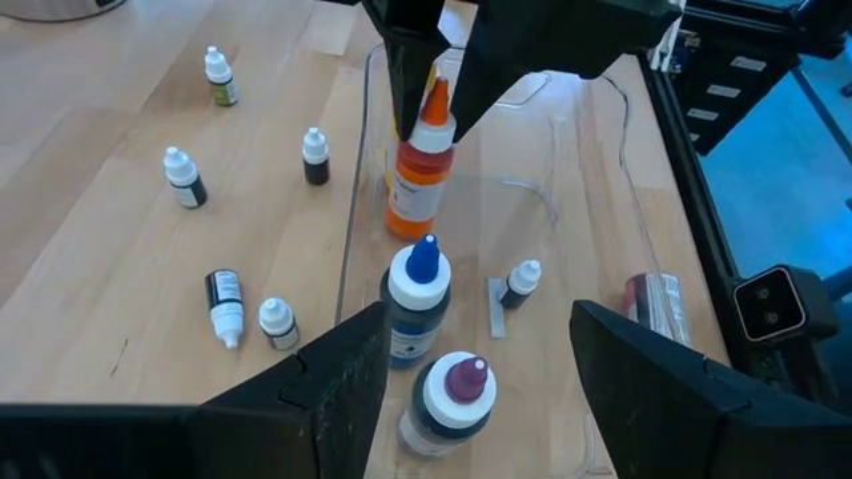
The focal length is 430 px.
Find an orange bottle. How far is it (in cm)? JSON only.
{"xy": [424, 153], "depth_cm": 24.6}
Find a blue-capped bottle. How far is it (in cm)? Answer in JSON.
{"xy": [416, 280], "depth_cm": 18.8}
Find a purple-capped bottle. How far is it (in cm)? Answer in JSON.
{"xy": [454, 394], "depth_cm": 16.2}
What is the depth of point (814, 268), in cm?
154.3
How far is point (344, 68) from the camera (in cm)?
41.5
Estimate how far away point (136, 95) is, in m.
0.355
